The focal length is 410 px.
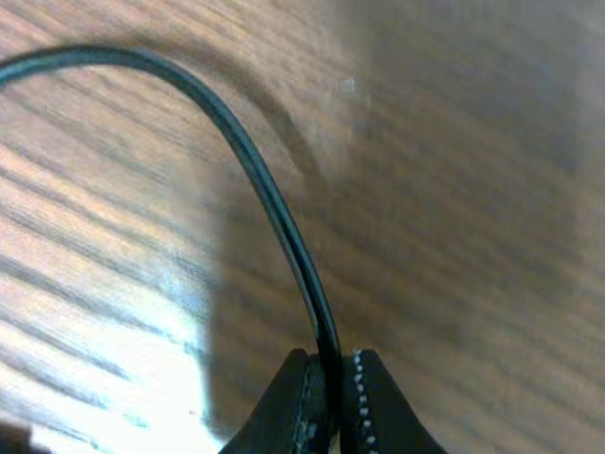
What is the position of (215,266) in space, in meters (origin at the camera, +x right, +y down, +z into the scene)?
(-0.022, 0.010, 0.109)

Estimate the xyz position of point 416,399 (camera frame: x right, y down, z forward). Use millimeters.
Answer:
(31, 47, 109)

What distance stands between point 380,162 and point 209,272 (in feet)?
0.17

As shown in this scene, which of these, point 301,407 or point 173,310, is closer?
point 301,407

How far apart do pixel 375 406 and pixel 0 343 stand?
0.321 ft

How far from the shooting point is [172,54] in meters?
0.11

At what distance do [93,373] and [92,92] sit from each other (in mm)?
72

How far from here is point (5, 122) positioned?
109mm

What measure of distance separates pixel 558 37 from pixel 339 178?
0.07 metres

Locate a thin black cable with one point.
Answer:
(243, 150)

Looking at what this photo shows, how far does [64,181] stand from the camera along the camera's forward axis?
10.9cm

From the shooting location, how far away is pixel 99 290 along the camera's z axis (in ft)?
0.36

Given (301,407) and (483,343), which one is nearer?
(301,407)

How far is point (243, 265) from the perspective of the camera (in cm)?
10.9

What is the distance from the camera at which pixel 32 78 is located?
0.359 feet

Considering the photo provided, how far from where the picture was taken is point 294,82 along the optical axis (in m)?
0.11

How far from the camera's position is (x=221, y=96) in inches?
4.30
